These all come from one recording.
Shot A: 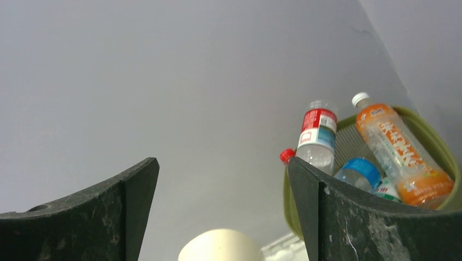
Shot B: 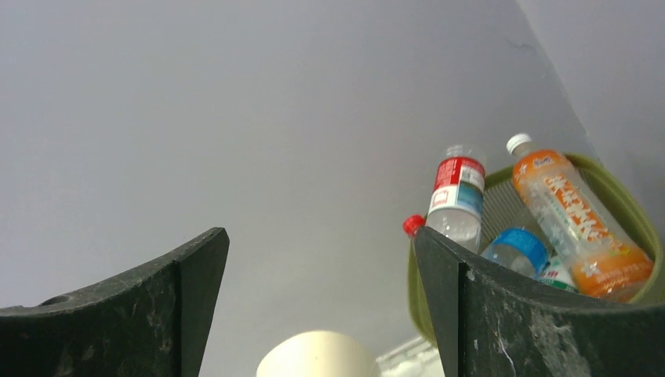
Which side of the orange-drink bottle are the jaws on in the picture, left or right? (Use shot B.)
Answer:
left
